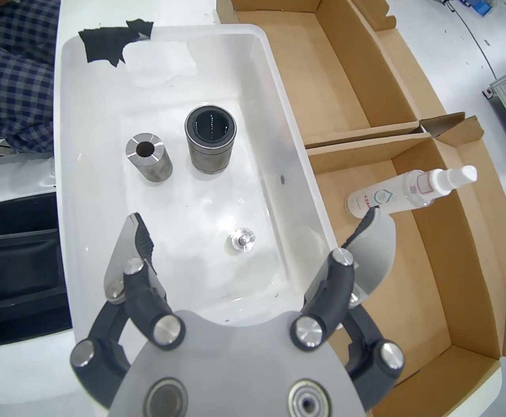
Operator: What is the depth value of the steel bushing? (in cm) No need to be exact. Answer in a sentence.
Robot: From the look of it, the steel bushing is 19 centimeters from the camera.
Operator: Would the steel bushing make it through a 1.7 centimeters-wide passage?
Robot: No.
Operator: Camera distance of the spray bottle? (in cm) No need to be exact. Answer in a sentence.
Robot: In this image, the depth of the spray bottle is roughly 18 centimeters.
